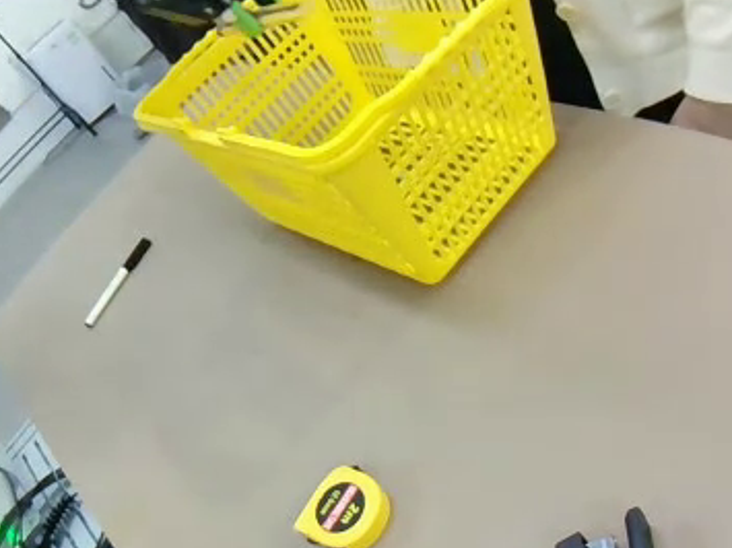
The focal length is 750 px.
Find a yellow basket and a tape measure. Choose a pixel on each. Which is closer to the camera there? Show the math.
Yellow basket: at (382, 122), depth ≈ 47.0 cm
Tape measure: at (345, 516), depth ≈ 51.7 cm
Depths: 47.0 < 51.7
Answer: yellow basket
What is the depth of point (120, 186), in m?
1.087
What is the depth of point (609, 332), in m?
0.513
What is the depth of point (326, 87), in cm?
79.9
